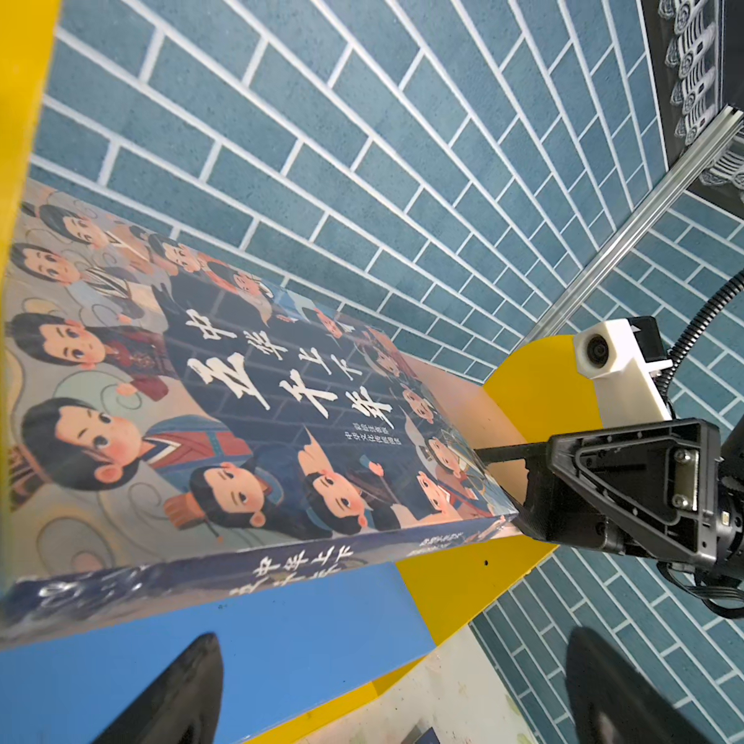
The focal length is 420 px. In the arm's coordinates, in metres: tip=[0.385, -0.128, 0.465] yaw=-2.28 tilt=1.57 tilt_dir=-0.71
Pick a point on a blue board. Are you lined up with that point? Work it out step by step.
Blue board: at (311, 639)
Spot straight below the gripper: (353, 683)
Offset right in the picture ≈ 0.122 m (measured in the arm's xy plane; from this camera angle, the point appears left of the landing spot)
Offset up in the picture ≈ 0.235 m
Picture right, in the arm's axes = (cos(yaw), sin(yaw)) = (cos(-2.28), sin(-2.28)) = (-0.651, -0.759)
Picture up, in the arm's axes = (-sin(yaw), cos(yaw)) = (0.759, -0.651)
Move = offset right × picture right + offset up × picture up = 0.122 × (-0.651, -0.759) + 0.235 × (0.759, -0.651) = (0.099, -0.246) m
Goal = tip + move = (0.385, -0.128) + (0.099, -0.246) = (0.484, -0.374) m
Length of the move = √(0.099² + (-0.246)²) = 0.265 m
Lined up (within 0.02 m)? 0.265 ≥ 0.02, so no
